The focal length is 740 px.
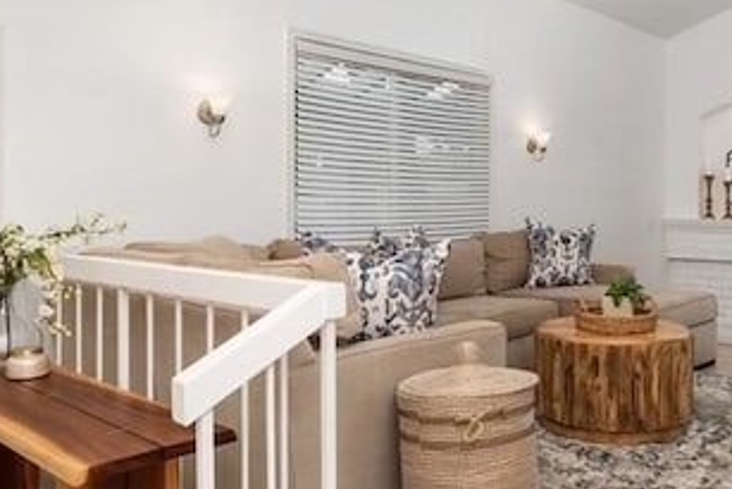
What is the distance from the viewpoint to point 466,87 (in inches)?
211

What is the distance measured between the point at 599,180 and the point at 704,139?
1.36 m

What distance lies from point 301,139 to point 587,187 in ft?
9.52

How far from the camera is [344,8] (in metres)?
4.56

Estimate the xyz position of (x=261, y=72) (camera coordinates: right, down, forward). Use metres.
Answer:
(-0.55, -0.95, 4.22)

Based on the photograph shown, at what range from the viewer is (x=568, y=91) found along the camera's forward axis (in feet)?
19.9

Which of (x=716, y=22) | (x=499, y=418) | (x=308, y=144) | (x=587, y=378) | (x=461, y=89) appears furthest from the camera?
(x=716, y=22)

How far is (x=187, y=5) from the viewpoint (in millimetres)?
3914

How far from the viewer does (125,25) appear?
12.2 feet

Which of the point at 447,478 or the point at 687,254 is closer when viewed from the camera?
the point at 447,478

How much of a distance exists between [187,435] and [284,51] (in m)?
2.82

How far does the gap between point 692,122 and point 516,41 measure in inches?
93.1

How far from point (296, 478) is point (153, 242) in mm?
1560

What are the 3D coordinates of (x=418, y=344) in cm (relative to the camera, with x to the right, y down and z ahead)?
(21, 38, 288)

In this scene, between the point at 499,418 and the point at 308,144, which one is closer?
the point at 499,418

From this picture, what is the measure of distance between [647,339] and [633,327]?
116mm

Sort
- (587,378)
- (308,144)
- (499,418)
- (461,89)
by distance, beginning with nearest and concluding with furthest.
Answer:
(499,418), (587,378), (308,144), (461,89)

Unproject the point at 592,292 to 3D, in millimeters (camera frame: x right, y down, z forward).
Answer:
(1578, 334, 5004)

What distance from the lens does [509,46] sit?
5.57 meters

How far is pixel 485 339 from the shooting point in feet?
10.2

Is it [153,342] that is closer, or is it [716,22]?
[153,342]

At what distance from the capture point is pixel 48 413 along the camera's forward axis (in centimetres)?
217

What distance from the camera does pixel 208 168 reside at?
4.05 metres
